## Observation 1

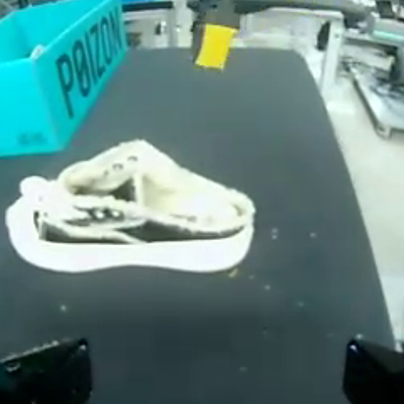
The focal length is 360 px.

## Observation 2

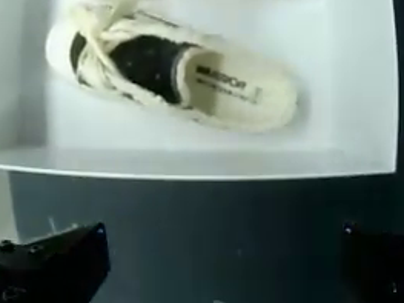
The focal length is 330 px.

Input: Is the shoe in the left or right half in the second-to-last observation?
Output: Left
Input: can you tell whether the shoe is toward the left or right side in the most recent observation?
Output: Left
